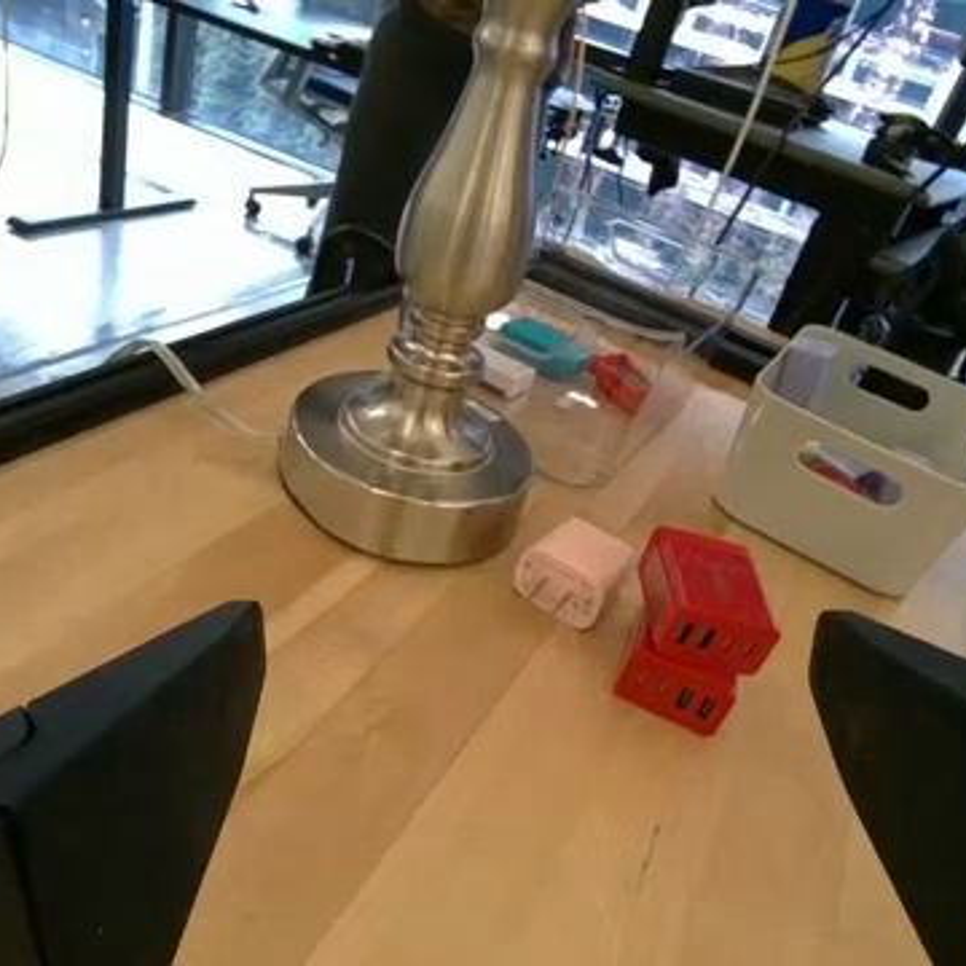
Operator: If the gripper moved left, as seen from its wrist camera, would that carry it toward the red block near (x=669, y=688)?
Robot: No
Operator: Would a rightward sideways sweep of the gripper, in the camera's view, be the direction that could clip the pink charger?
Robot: Yes
